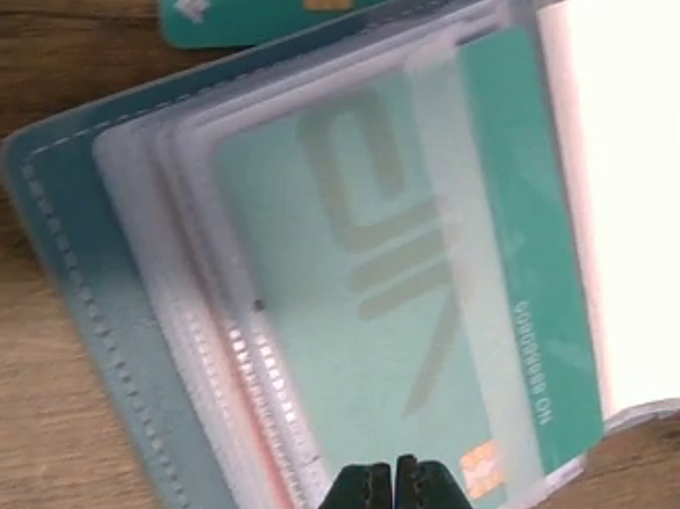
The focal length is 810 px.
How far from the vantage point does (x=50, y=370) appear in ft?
0.430

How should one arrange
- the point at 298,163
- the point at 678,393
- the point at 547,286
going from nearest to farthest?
the point at 298,163 → the point at 547,286 → the point at 678,393

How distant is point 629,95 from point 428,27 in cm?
4.5

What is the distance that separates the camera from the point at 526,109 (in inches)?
5.02

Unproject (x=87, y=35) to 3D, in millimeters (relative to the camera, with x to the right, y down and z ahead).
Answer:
(-36, -32, 117)

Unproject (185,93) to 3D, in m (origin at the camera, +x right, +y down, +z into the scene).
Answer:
(-0.022, -0.023, 0.116)

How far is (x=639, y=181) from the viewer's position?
146 mm

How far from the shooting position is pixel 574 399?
152 mm

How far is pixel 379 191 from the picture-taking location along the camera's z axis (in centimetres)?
12.1

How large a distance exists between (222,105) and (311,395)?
0.048 m

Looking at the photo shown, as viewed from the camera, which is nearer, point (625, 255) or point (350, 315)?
point (350, 315)

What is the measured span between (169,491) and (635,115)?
0.104m

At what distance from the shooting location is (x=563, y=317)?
0.145m

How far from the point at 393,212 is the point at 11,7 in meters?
0.061

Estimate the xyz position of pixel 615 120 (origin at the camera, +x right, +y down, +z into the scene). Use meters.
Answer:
(0.049, -0.024, 0.140)

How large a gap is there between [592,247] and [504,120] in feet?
0.125

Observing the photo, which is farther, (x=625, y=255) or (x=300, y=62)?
(x=625, y=255)

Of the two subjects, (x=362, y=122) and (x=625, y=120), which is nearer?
(x=362, y=122)

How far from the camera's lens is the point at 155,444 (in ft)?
0.441

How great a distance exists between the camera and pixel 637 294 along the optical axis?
15.6 centimetres

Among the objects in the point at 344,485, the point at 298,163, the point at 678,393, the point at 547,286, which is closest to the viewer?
the point at 344,485

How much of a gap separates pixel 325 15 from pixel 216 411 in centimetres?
6.6

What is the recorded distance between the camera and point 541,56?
0.133 metres
